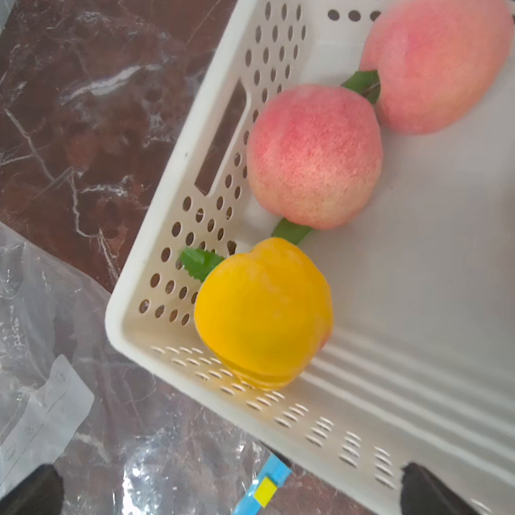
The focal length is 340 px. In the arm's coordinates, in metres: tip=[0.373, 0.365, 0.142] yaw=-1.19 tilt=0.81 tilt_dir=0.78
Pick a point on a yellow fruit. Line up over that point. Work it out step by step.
Yellow fruit: pixel (263, 314)
Going straight down, the gripper lands at: (277, 449)
Offset right in the image ≈ -0.007 m
Offset up in the image ≈ 0.055 m
Image right, in the arm's axes = (cos(yaw), sin(yaw)) = (cos(-1.19), sin(-1.19)) = (0.372, -0.928)
Image up, in the arm's axes = (-sin(yaw), cos(yaw)) = (0.928, 0.372)
Move = offset right × image right + offset up × image up = -0.007 × (0.372, -0.928) + 0.055 × (0.928, 0.372) = (0.048, 0.027) m
Goal = tip + move = (0.373, 0.365) + (0.048, 0.027) = (0.421, 0.392) m
Length of the move = √(0.048² + 0.027²) = 0.055 m
Already lined up (within 0.02 m)? 0.055 ≥ 0.02, so no
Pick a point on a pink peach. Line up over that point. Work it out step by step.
Pink peach: pixel (313, 157)
Going straight down, the gripper lands at: (277, 449)
Offset right in the image ≈ 0.021 m
Offset up in the image ≈ 0.126 m
Image right, in the arm's axes = (cos(yaw), sin(yaw)) = (cos(-1.19), sin(-1.19)) = (0.372, -0.928)
Image up, in the arm's axes = (-sin(yaw), cos(yaw)) = (0.928, 0.372)
Move = offset right × image right + offset up × image up = 0.021 × (0.372, -0.928) + 0.126 × (0.928, 0.372) = (0.125, 0.027) m
Goal = tip + move = (0.373, 0.365) + (0.125, 0.027) = (0.498, 0.392) m
Length of the move = √(0.125² + 0.027²) = 0.128 m
Already lined up (within 0.02 m)? 0.128 ≥ 0.02, so no
